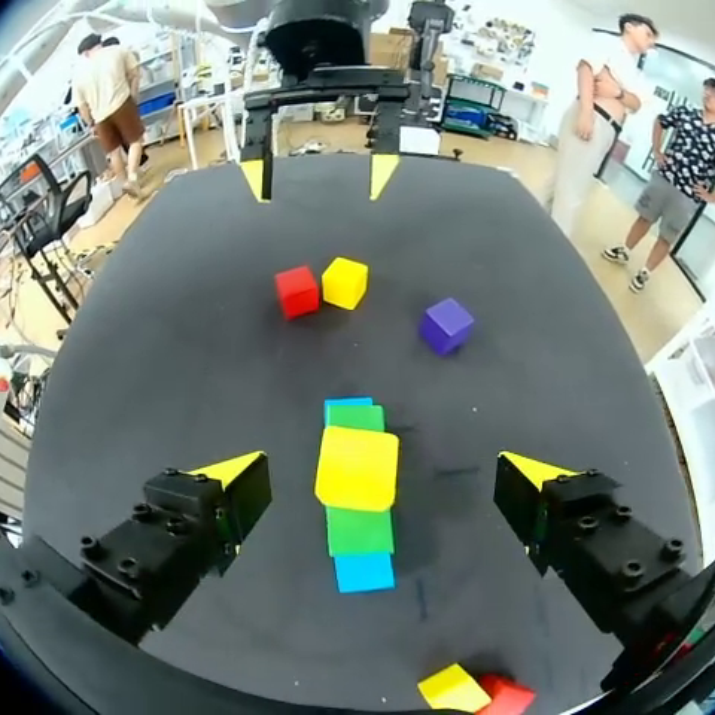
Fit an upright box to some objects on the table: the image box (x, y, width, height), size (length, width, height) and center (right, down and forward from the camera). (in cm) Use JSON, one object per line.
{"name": "purple cube", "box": [420, 298, 54, 57], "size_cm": [3.2, 3.1, 2.9], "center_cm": [7.1, -2.3, 24.9]}
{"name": "red cube", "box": [276, 267, 44, 53], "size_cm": [3.4, 3.3, 2.8], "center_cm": [-5.4, -5.5, 27.2]}

